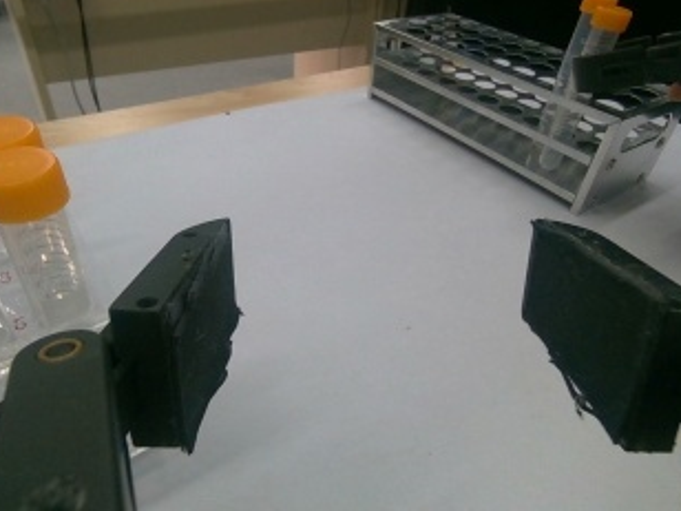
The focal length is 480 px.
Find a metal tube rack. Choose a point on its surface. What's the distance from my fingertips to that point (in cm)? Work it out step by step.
Where the fingertips would meet: at (373, 254), depth ~ 11.2 cm
Metal tube rack: at (485, 63), depth ~ 37.4 cm
Forward = object depth - fingertip depth = 37.4 - 11.2 = 26.2 cm
Right of the fingertips ~ 11.1 cm
Down from the fingertips ~ -14.5 cm
Total distance = sqrt(forward**2 + right**2 + down**2) = sqrt(26.2**2 + 11.1**2 + (-14.5)**2) = 31.9 cm
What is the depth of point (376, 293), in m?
0.268
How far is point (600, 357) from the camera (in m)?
0.081
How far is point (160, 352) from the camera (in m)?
0.070
